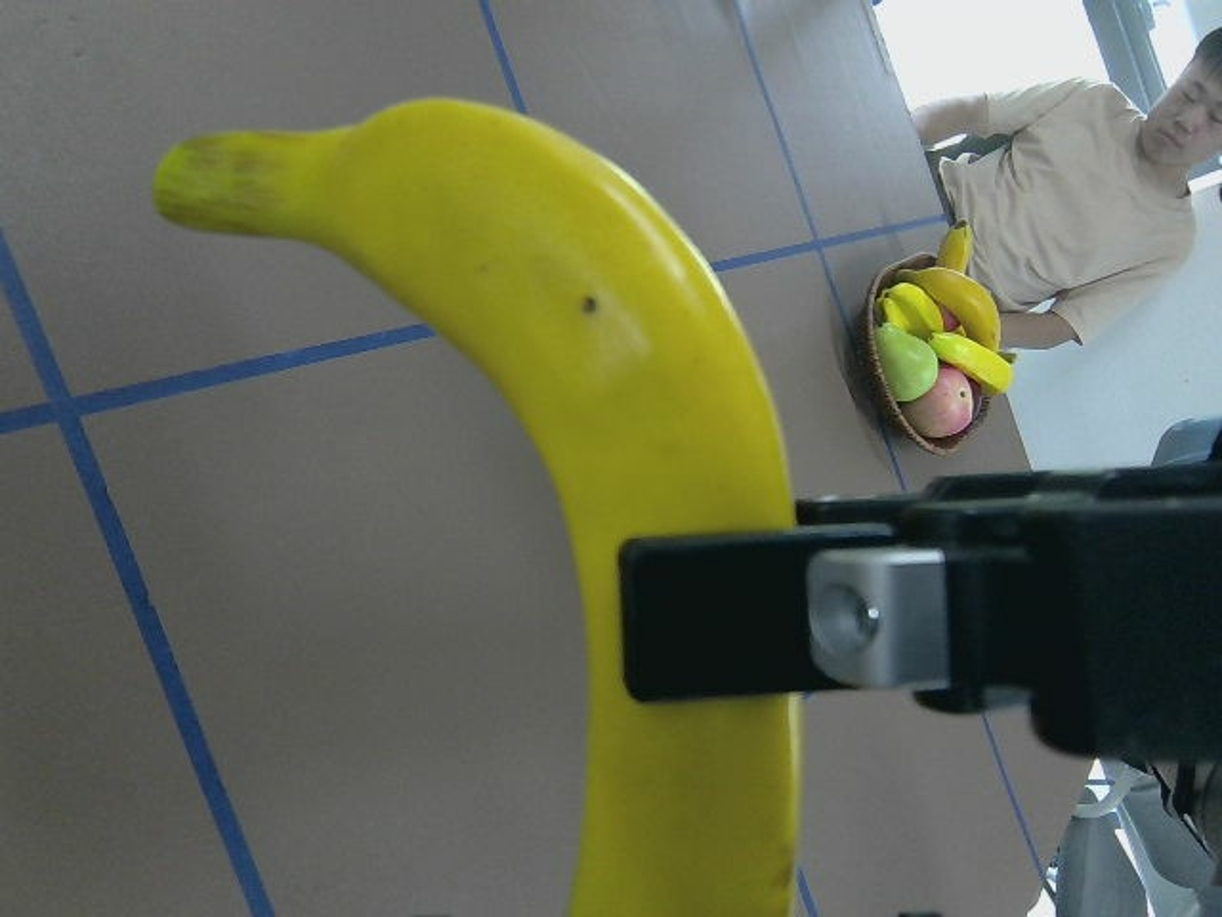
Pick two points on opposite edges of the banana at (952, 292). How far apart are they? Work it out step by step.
Physical size ≈ 12.1 cm
Edge pixels: (923, 268), (1000, 331)
Size in the image = √((1000 - 923)² + (331 - 268)²) = 99 px
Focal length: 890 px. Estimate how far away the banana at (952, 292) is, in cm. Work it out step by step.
Depth = focal length × physical size / size in the image = 890 × 12.1 / 99 = 108.8 cm
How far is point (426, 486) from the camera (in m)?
0.570
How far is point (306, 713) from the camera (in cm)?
48.4
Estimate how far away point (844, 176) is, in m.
1.081
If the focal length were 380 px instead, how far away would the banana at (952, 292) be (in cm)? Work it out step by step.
Depth = focal length × physical size / size in the image = 380 × 12.1 / 99 = 46.4 cm
